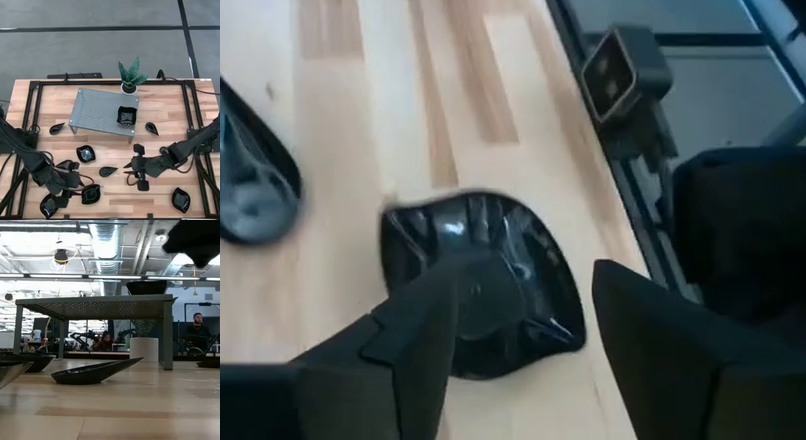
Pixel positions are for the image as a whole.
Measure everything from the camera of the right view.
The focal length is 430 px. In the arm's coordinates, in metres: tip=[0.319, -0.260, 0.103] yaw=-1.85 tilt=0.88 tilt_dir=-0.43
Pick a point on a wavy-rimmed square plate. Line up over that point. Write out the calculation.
Wavy-rimmed square plate: pixel (480, 282)
Where the gripper would land: (478, 350)
Gap right in the image ≈ 0.000 m
Gap up in the image ≈ 0.031 m
Image right, in the arm's axes = (cos(yaw), sin(yaw)) = (cos(-1.85), sin(-1.85)) = (-0.276, -0.961)
Image up, in the arm's axes = (-sin(yaw), cos(yaw)) = (0.961, -0.276)
Move = gap right · image right + gap up · image up = 0.000 · (-0.276, -0.961) + 0.031 · (0.961, -0.276) = (0.030, -0.009) m
Goal = tip + move = (0.319, -0.260) + (0.030, -0.009) = (0.349, -0.269) m
Distance to move = √(0.030² + (-0.009)²) = 0.031 m
Lined up before the move (within 0.02 m)? 0.031 ≥ 0.02, so no
